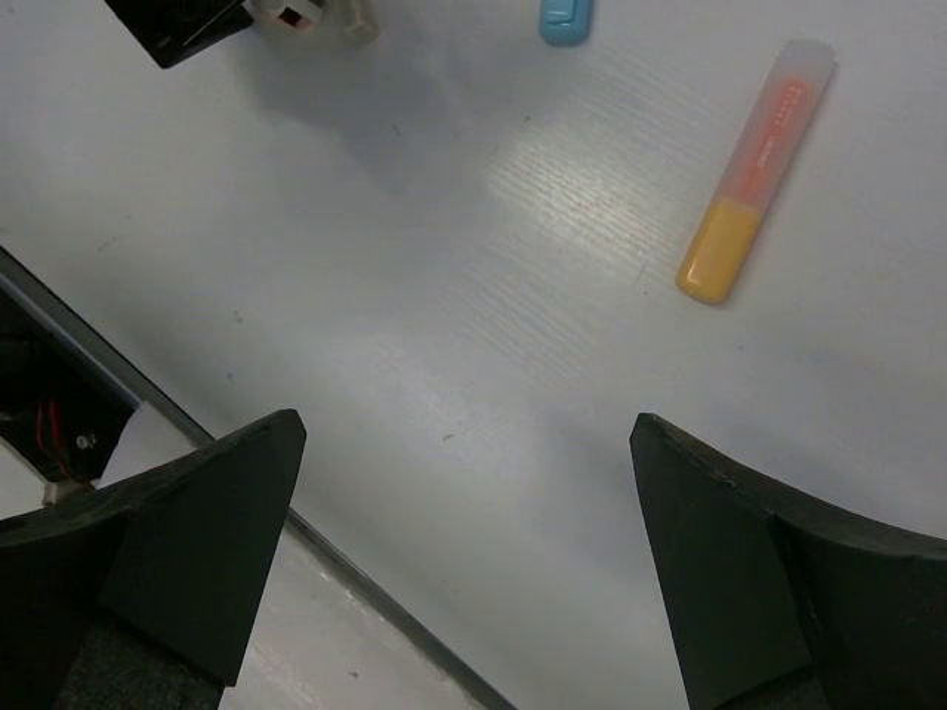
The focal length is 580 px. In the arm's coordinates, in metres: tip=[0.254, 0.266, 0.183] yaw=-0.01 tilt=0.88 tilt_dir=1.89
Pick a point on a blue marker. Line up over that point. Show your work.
Blue marker: at (564, 22)
Spot straight below the gripper: (590, 372)
Offset right in the image ~ -0.011 m
Offset up in the image ~ 0.170 m
Image right, in the arm's axes = (cos(yaw), sin(yaw)) = (cos(-0.01), sin(-0.01)) = (1.000, -0.010)
Image up, in the arm's axes = (-sin(yaw), cos(yaw)) = (0.010, 1.000)
Move = offset right * image right + offset up * image up = -0.011 * (1.000, -0.010) + 0.170 * (0.010, 1.000) = (-0.009, 0.170) m
Target = tip + move = (0.254, 0.266) + (-0.009, 0.170) = (0.245, 0.436) m
Length of the move = sqrt((-0.009)**2 + 0.170**2) = 0.170 m
Lined up already (within 0.02 m)? 0.170 >= 0.02, so no
